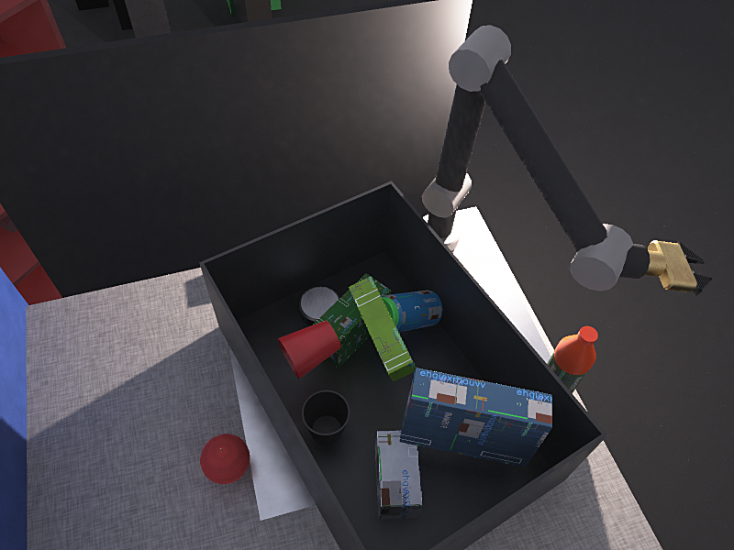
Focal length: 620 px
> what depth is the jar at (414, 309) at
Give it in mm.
I'd say 1166 mm.
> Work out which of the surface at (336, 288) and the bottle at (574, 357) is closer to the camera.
The bottle at (574, 357) sits closer.
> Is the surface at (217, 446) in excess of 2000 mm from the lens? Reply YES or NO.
NO.
